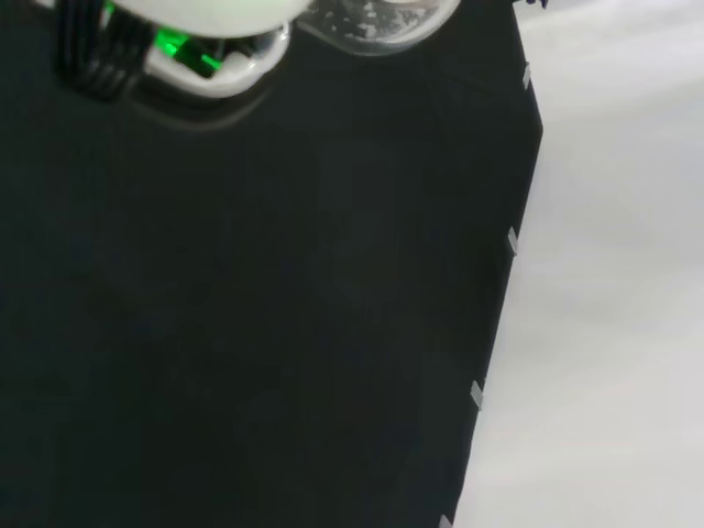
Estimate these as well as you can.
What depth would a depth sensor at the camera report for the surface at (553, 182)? 102.7 cm
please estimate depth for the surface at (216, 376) 43.1 cm
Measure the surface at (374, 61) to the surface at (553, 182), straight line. 50.0 cm
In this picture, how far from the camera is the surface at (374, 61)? 62.0 cm
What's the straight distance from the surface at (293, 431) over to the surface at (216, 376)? 10.0 cm
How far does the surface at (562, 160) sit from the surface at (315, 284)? 64.8 cm
